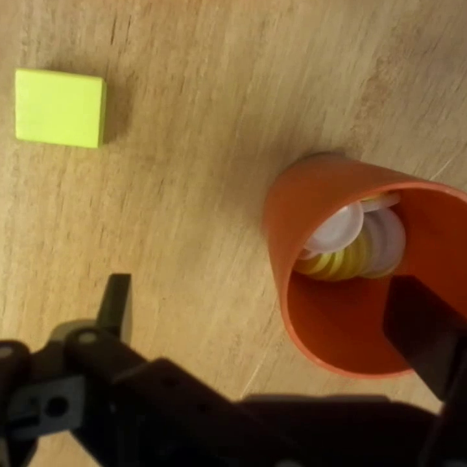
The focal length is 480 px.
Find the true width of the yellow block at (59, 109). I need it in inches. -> 1.4 inches
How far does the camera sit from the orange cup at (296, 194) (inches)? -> 7.5 inches
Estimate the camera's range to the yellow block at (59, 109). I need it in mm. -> 192 millimetres
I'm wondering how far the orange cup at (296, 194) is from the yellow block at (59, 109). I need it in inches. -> 4.0 inches
